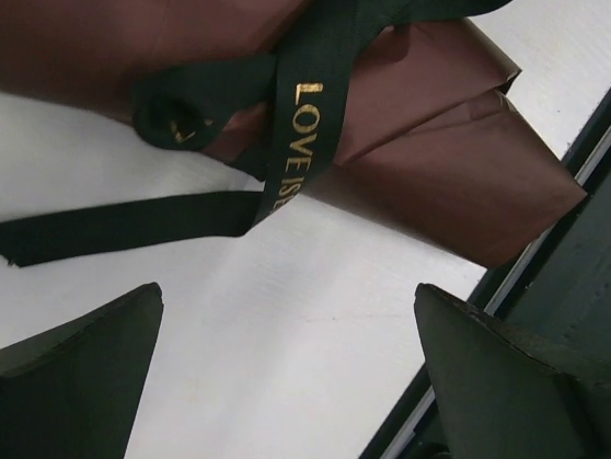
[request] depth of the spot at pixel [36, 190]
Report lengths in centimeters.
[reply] 19.8 centimeters
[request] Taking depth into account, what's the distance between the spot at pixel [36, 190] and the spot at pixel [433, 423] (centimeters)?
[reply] 30.7 centimeters
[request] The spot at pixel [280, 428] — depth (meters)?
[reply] 0.284 meters
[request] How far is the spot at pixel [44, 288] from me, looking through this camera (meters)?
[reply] 0.212 meters
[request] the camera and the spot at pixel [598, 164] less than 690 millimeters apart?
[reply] yep
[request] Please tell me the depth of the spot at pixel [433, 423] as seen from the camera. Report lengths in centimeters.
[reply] 32.5 centimeters
